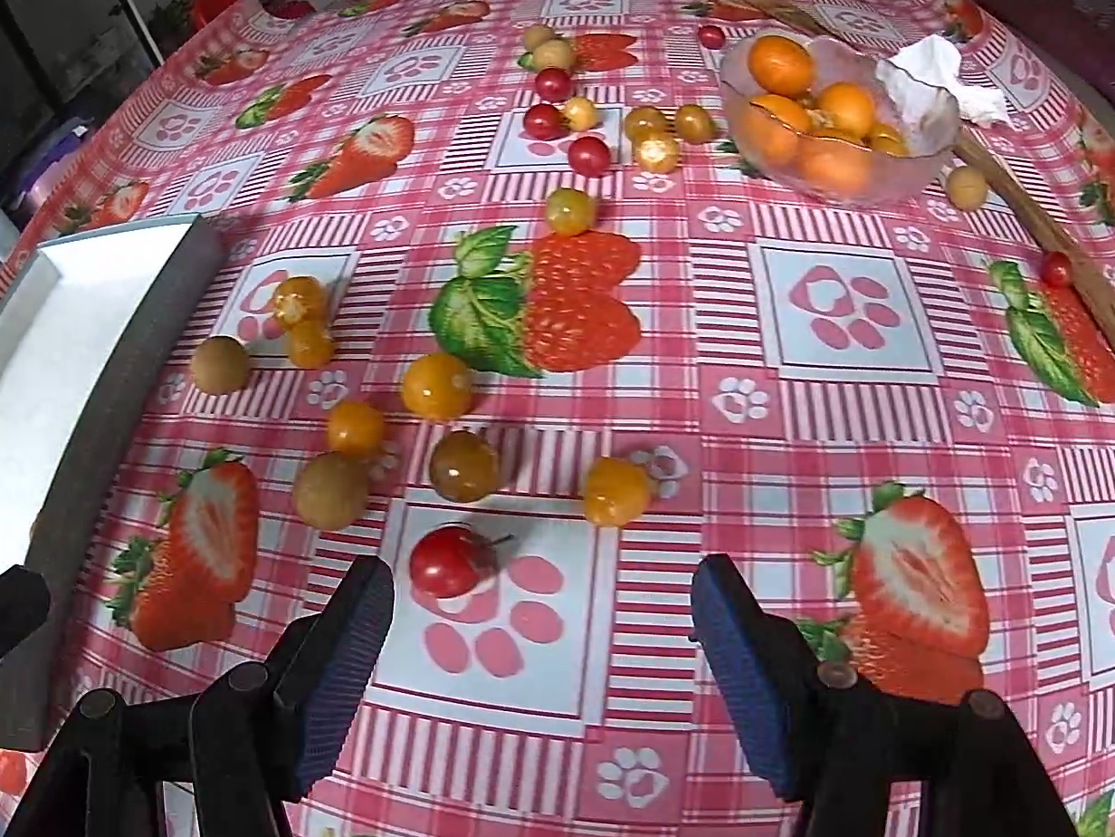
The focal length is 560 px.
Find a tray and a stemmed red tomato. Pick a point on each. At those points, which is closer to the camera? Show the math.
Tray: pixel (102, 422), depth ~ 19.6 cm
Stemmed red tomato: pixel (448, 560), depth ~ 15.0 cm
Compare the depths: 15.0 < 19.6
Answer: stemmed red tomato
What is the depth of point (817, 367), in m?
0.19
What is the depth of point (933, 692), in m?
0.12
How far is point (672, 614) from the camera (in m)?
0.15
